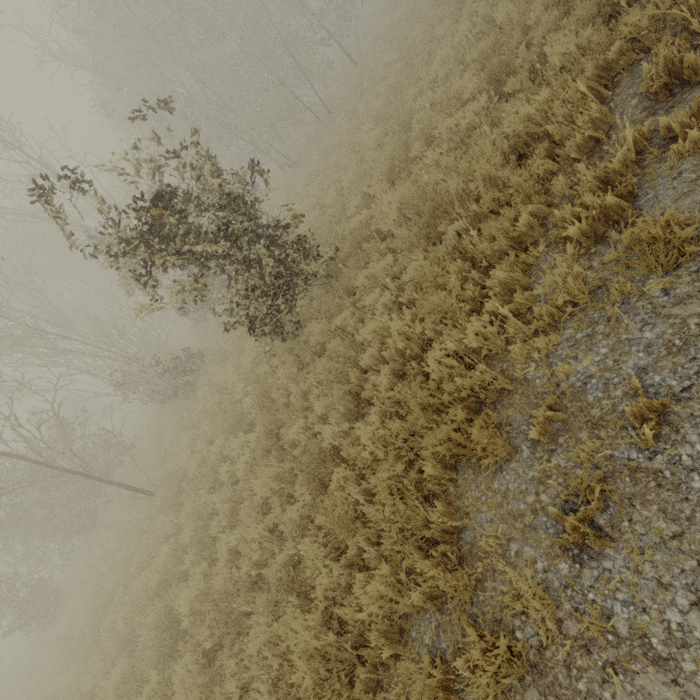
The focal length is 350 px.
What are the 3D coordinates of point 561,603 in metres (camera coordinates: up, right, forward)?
(-1.80, 1.50, 2.48)

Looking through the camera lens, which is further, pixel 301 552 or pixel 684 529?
pixel 301 552

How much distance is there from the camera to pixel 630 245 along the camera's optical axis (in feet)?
9.48

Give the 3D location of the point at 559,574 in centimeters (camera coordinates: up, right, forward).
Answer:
(-165, 154, 257)

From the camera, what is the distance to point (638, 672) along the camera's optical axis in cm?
207

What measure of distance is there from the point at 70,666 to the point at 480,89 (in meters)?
17.5

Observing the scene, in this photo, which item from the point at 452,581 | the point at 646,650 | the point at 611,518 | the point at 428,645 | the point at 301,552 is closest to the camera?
the point at 646,650

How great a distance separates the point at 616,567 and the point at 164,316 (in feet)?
103

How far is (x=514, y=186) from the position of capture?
4621mm

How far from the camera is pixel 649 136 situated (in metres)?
3.64

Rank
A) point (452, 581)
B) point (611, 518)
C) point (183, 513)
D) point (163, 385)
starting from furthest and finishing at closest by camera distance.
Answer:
1. point (163, 385)
2. point (183, 513)
3. point (452, 581)
4. point (611, 518)

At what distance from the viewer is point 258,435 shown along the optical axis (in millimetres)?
7316

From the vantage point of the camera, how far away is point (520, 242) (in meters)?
4.50

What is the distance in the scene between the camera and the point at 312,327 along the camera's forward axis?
7.43 m

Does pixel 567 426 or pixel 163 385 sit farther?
pixel 163 385

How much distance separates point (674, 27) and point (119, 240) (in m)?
7.68

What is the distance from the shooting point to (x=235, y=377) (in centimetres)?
1037

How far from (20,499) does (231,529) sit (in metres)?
14.2

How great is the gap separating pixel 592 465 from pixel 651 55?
4937 mm

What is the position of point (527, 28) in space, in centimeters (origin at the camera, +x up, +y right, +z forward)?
(608, 336, 662)

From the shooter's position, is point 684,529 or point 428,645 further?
point 428,645

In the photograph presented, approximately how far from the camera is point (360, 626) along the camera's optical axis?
11.9ft

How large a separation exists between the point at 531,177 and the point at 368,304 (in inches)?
122
